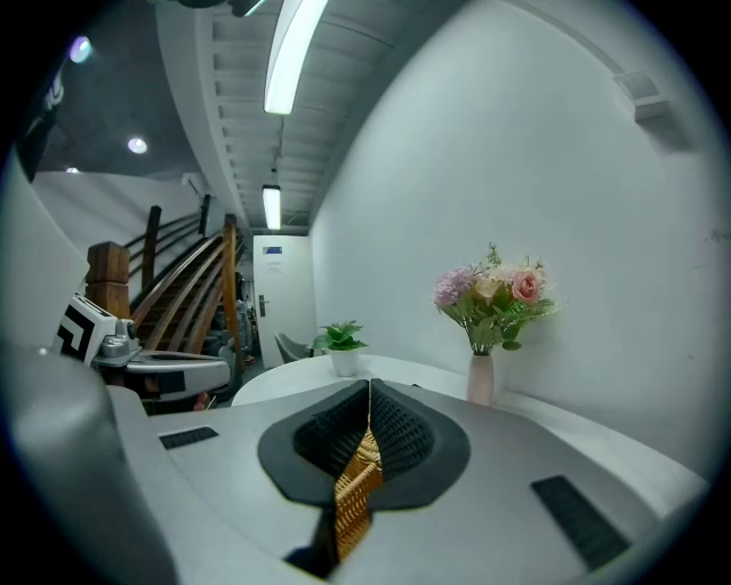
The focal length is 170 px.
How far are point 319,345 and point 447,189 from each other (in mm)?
622

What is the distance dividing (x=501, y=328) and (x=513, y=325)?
0.076ft

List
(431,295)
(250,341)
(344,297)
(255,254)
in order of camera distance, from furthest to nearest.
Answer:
(250,341), (255,254), (344,297), (431,295)

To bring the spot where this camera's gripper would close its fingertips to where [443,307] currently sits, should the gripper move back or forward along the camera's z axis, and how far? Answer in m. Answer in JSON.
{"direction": "forward", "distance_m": 0.230}

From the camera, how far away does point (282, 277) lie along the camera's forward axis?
2.494 metres

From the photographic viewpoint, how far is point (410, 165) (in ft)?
1.938

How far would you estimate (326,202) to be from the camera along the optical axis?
1795 millimetres

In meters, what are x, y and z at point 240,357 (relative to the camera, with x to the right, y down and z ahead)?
(-1.870, 0.882, 2.080)

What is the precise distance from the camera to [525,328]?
30.7 cm

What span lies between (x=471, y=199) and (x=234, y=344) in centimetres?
264.7

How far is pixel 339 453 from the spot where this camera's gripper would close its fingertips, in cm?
4.7

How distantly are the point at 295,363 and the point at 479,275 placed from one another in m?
0.721

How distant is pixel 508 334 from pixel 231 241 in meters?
3.078

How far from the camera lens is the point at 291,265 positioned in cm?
255.5

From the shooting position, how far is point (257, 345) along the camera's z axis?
9.838 ft

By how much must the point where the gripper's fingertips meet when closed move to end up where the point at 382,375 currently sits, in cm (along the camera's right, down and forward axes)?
(4.5, 20.4, 42.5)

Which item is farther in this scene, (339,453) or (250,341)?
(250,341)

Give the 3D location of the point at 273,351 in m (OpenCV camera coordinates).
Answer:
(-1.496, 0.859, 2.415)

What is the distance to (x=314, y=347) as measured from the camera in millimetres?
488

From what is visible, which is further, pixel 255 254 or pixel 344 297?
pixel 255 254

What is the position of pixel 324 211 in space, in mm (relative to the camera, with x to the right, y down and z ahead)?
(-524, -969, 1853)

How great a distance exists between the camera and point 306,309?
8.650 ft

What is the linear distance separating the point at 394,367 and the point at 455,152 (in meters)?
0.734

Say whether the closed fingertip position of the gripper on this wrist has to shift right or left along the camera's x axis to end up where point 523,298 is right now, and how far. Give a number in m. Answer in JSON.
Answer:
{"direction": "right", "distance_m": 0.218}

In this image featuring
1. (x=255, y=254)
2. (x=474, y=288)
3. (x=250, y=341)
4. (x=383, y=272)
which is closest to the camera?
(x=474, y=288)

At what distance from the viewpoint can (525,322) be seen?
247mm

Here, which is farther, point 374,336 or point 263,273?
point 263,273
